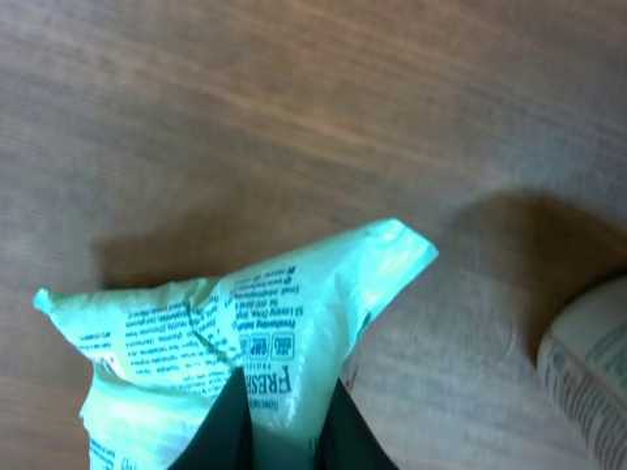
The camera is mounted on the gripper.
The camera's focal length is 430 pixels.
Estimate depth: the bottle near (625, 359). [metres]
0.132 metres
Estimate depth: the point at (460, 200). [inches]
5.6 inches
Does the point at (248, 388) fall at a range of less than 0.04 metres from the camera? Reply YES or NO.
NO
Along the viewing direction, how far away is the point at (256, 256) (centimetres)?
14.6 centimetres
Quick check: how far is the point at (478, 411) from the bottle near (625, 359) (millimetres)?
70 millimetres
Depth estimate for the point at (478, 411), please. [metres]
0.186 metres
